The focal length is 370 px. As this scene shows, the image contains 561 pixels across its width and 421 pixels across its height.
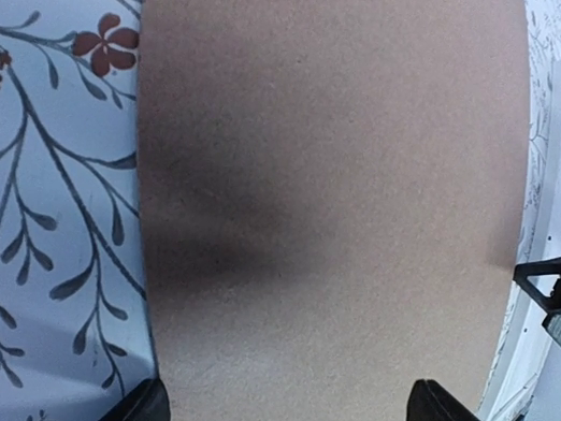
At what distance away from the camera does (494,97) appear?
0.202 meters

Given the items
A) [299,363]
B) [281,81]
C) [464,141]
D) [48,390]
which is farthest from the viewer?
[464,141]

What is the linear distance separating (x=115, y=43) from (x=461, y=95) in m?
0.168

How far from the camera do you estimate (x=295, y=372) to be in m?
0.127

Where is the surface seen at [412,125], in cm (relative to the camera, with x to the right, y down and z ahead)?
(5.6, -3.7, 14.8)

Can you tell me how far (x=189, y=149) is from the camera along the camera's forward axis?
0.092 meters

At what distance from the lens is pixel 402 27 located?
136 mm

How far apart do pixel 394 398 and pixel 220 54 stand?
0.623ft

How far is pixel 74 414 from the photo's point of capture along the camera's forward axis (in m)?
0.080

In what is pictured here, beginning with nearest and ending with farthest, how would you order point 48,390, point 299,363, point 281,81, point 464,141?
point 48,390
point 281,81
point 299,363
point 464,141

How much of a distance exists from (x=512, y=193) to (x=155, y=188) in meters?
0.261

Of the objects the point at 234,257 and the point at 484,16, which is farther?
the point at 484,16

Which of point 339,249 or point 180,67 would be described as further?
point 339,249

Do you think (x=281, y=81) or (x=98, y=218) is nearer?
(x=98, y=218)

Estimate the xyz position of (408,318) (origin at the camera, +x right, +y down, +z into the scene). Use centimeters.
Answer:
(6.4, 5.4, 17.0)

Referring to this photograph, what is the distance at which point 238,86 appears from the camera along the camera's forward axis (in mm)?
97

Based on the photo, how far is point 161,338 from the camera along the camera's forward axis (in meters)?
0.094

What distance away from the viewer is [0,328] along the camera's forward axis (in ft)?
0.220

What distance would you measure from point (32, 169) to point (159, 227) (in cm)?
3.5

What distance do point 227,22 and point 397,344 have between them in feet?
0.523

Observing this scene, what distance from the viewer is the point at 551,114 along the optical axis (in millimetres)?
311

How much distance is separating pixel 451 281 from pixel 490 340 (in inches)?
5.46

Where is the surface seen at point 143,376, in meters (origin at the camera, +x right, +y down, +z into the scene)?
(-0.039, 0.047, 0.092)
